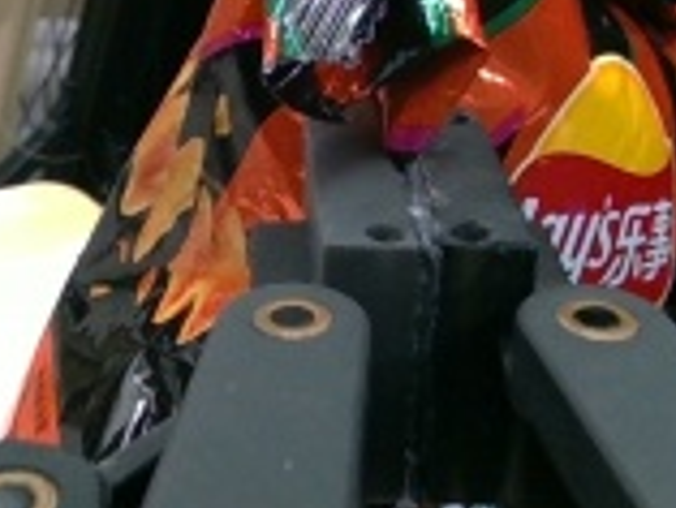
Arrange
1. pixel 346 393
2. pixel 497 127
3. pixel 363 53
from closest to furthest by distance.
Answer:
pixel 346 393
pixel 363 53
pixel 497 127

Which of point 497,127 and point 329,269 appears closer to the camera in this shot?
point 329,269

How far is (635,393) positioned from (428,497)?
1.20 inches

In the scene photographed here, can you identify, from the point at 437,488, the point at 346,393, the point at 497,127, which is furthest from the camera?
the point at 497,127

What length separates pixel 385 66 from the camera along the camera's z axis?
0.385 feet

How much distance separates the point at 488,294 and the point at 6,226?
496 millimetres

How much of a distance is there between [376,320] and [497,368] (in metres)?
0.01

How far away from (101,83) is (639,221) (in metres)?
1.44

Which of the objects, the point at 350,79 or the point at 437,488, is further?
the point at 350,79

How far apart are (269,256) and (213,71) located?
0.212ft

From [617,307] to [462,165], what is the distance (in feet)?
0.10

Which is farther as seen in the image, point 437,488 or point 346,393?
point 437,488

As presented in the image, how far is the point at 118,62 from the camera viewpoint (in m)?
1.51

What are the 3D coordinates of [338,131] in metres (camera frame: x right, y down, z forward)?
(0.000, -0.016, 0.119)

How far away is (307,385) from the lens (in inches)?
2.71

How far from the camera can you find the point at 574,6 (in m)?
0.16

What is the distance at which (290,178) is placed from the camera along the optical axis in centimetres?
13.2

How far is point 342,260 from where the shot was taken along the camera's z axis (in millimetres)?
87

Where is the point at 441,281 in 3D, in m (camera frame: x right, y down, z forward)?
(0.009, 0.002, 0.088)

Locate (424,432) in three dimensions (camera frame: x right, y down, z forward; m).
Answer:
(0.008, 0.017, 0.092)

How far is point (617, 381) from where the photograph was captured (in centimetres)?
7.1

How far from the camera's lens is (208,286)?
0.450 ft

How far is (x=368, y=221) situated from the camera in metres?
0.09
